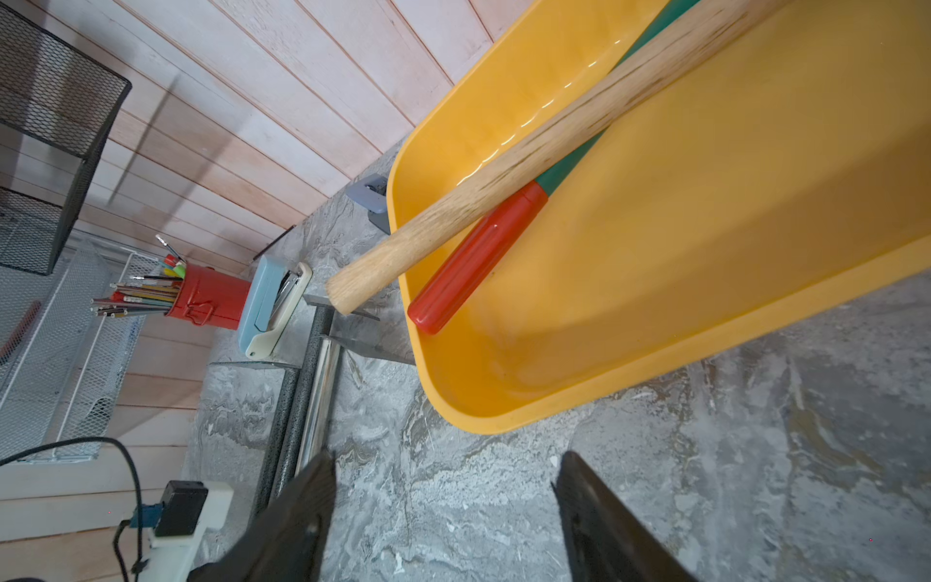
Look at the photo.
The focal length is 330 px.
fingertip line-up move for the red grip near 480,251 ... 1.9 centimetres to the right / 1.6 centimetres up
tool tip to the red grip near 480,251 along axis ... 12.8 centimetres
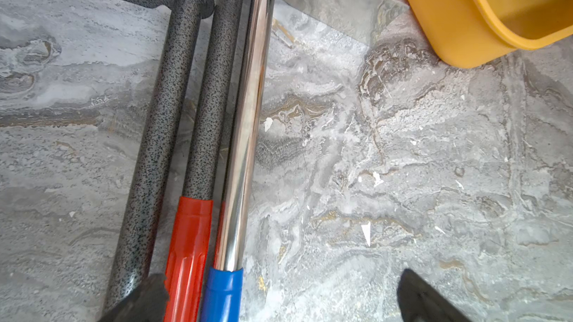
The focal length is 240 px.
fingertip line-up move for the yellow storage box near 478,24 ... 17.5 centimetres to the right / 8.4 centimetres up
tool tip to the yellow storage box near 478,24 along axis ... 17.1 centimetres
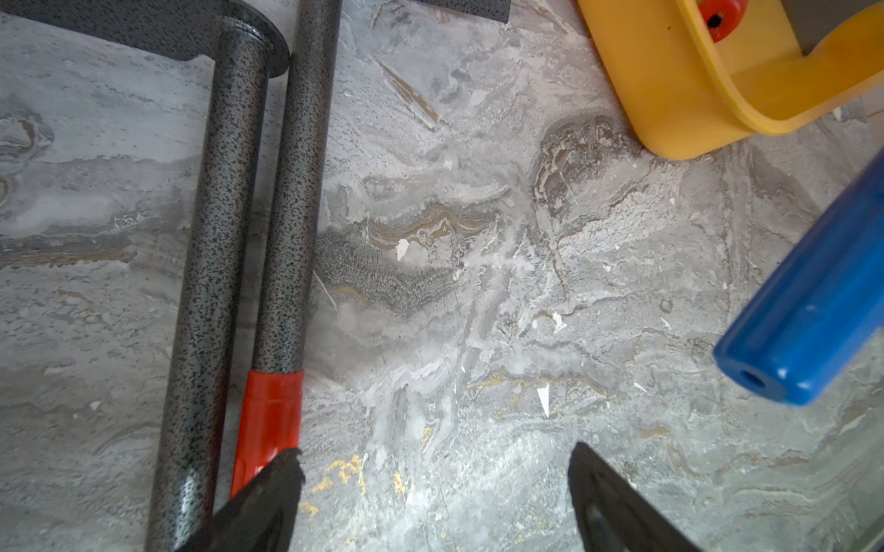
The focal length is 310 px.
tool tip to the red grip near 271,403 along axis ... 3.8 centimetres
